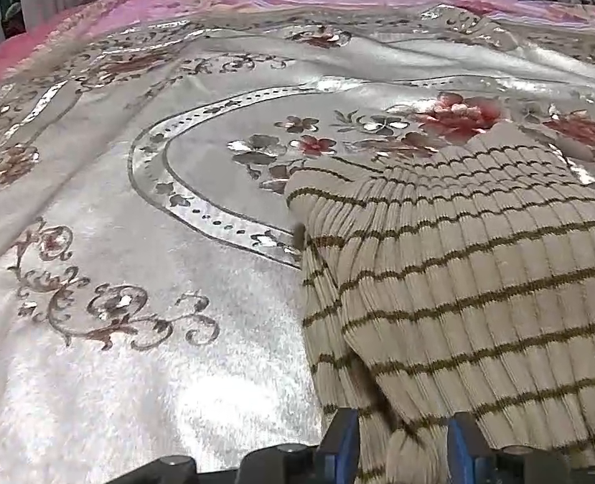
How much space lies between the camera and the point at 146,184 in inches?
16.29

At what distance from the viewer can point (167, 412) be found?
24.5cm

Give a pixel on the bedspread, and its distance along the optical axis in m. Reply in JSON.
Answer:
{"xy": [97, 203], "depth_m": 0.398}

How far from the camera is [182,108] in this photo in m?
0.536

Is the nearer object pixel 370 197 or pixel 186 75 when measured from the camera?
pixel 370 197

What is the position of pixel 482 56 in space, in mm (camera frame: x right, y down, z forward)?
(235, -253, 654)

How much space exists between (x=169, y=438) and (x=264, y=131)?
0.319 m

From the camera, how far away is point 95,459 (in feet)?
0.758

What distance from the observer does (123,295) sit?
1.017 ft

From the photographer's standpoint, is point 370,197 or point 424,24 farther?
point 424,24

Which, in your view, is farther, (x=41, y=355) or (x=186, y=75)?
(x=186, y=75)

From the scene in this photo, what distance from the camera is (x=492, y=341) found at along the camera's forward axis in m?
0.222

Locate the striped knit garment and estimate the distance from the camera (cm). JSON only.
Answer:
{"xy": [492, 289], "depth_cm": 23.5}

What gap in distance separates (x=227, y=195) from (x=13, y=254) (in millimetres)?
169

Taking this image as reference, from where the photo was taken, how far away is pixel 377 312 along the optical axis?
22.9 cm

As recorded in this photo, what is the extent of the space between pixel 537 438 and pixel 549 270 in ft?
0.268

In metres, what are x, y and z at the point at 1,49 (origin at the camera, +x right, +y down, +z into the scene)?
(-0.625, -0.401, 0.936)

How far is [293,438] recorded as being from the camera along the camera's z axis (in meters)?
0.232

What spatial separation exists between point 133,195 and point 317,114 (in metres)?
0.208
